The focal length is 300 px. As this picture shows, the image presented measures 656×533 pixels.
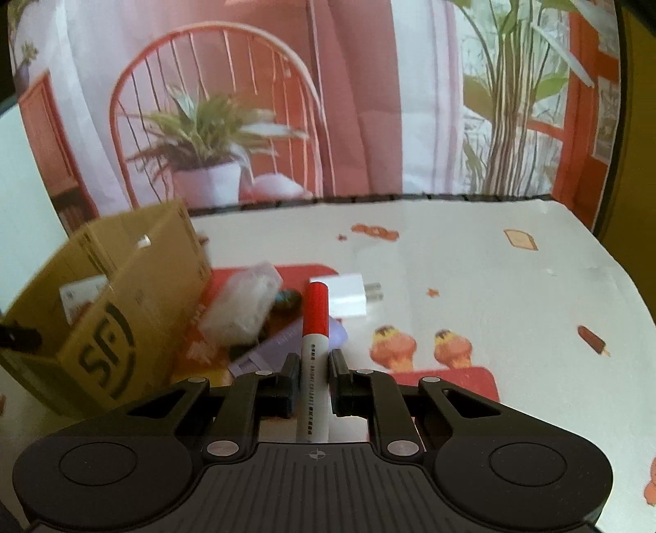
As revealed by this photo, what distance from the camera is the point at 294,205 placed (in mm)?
474

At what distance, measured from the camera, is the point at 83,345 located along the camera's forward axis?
147mm

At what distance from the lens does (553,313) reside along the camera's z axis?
22.6cm

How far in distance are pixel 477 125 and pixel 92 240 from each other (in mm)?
548

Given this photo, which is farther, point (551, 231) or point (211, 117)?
point (211, 117)

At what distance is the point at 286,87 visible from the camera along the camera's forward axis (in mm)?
376

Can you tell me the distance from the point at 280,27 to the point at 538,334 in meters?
0.478

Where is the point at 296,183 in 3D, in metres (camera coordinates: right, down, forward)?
(-0.028, -0.169, 0.487)

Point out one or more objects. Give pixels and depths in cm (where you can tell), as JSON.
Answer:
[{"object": "white charger plug", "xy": [349, 299], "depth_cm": 25.4}, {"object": "clear plastic case", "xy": [242, 308]}, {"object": "red-capped white marker pen", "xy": [314, 352], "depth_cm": 13.8}]

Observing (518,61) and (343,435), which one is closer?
(343,435)

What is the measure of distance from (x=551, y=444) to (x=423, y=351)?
18.5 centimetres

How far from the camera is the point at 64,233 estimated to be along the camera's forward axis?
0.648 meters

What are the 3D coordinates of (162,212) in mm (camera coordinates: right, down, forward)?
(-157, -77, 287)

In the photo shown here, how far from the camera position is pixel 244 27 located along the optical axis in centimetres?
31.2

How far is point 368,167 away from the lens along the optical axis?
448mm

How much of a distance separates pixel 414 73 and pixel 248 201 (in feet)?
1.124

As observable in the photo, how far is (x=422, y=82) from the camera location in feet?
1.105

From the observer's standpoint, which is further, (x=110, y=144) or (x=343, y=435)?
(x=110, y=144)
